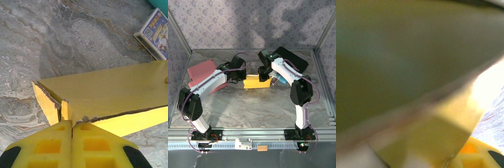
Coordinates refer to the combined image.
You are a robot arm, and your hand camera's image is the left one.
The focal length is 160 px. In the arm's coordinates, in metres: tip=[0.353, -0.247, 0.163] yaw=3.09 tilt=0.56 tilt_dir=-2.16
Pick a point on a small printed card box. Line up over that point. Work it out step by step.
Small printed card box: at (160, 34)
Where the gripper would land: (59, 118)
Offset right in the picture ≈ 0.198 m
Offset up in the picture ≈ 0.096 m
Picture right, in the arm's axes = (cos(yaw), sin(yaw)) = (cos(3.09), sin(3.09)) = (-0.999, 0.052)
Picture up, in the arm's axes = (-sin(yaw), cos(yaw)) = (-0.052, -0.999)
Move = offset right · picture right + offset up · picture up = 0.198 · (-0.999, 0.052) + 0.096 · (-0.052, -0.999) = (-0.203, -0.086) m
New position = tip + move = (0.353, -0.247) + (-0.203, -0.086) = (0.150, -0.333) m
Distance to move = √((-0.203)² + (-0.086)²) = 0.220 m
Already lined up (within 0.02 m)? 0.220 ≥ 0.02, so no
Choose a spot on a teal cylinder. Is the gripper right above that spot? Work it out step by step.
Teal cylinder: at (166, 1)
Where the gripper would land: (59, 118)
Offset right in the picture ≈ 0.200 m
Offset up in the picture ≈ 0.148 m
Picture right, in the arm's axes = (cos(yaw), sin(yaw)) = (cos(3.09), sin(3.09)) = (-0.999, 0.052)
Picture up, in the arm's axes = (-sin(yaw), cos(yaw)) = (-0.052, -0.999)
Move = offset right · picture right + offset up · picture up = 0.200 · (-0.999, 0.052) + 0.148 · (-0.052, -0.999) = (-0.207, -0.137) m
New position = tip + move = (0.353, -0.247) + (-0.207, -0.137) = (0.146, -0.384) m
Distance to move = √((-0.207)² + (-0.137)²) = 0.248 m
Lined up (within 0.02 m)? 0.248 ≥ 0.02, so no
